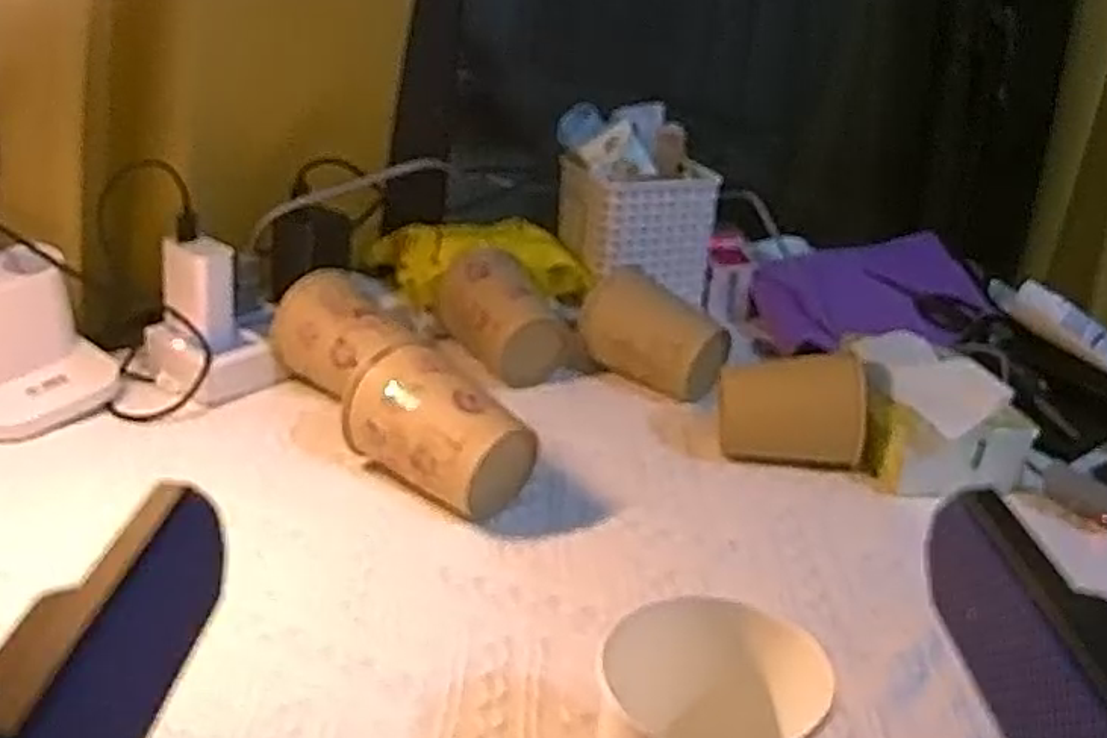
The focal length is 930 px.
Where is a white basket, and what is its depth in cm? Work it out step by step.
Pixel: (654, 228)
Edge pixels: (560, 214), (711, 237)
Size in pixels = √((711 − 560)² + (237 − 214)²) = 153 px
Physical size ≈ 12.0 cm
Distance from the camera = focal length × physical size / size in pixels = 930 × 12.0 / 153 = 72.9 cm
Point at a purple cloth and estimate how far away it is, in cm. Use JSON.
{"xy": [815, 302], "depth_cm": 70.8}
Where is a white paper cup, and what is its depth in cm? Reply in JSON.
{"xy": [714, 693], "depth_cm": 28.4}
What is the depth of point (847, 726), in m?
0.329
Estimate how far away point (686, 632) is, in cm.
28.2
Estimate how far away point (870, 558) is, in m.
0.443
